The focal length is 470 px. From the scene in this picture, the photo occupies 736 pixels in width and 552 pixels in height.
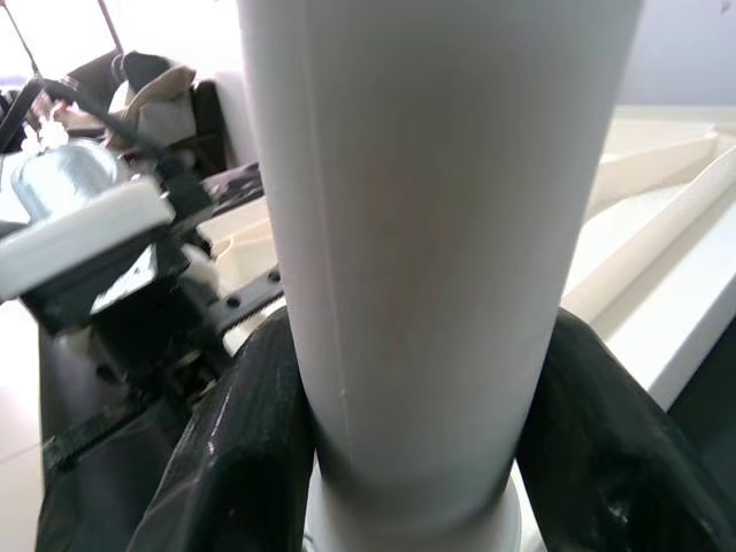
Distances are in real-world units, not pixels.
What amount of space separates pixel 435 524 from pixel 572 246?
45 millimetres

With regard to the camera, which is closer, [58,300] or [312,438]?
[312,438]

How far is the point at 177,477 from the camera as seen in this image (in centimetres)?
5.4

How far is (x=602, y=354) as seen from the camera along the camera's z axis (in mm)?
63

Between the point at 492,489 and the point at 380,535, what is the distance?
0.019 metres

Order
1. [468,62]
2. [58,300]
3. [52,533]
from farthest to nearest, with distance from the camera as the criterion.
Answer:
[52,533], [58,300], [468,62]

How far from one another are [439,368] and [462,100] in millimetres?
31

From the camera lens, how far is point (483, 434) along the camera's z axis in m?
0.061

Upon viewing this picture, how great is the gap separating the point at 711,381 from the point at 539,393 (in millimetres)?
229

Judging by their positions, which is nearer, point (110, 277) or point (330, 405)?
point (330, 405)

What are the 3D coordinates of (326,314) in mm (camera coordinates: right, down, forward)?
(-5, 6, 56)

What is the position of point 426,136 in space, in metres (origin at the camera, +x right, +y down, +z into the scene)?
(0.007, -0.016, 0.054)

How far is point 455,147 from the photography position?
0.055 m

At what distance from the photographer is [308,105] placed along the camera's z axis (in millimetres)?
56

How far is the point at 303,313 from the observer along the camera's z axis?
0.058 meters

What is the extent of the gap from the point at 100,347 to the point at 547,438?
0.486 feet

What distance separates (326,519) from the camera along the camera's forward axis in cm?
7.5

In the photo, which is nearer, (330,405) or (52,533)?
(330,405)

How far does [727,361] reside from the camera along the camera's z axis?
24.0cm

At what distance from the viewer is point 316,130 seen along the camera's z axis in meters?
0.057

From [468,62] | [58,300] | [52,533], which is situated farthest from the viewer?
[52,533]

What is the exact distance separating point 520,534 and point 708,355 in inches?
8.90

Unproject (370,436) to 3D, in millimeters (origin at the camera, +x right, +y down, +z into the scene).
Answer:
(1, 22, 60)
